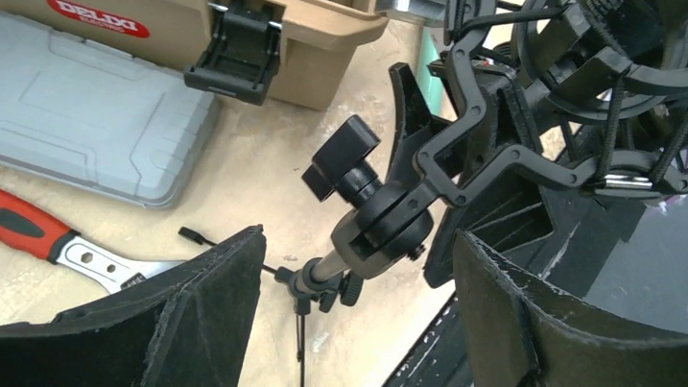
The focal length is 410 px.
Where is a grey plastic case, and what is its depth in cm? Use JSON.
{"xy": [88, 117], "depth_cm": 33.3}
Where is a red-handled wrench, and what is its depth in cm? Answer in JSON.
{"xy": [6, 220], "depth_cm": 32.1}
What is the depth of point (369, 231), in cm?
10.2
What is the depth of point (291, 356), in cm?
36.0
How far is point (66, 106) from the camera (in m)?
0.331
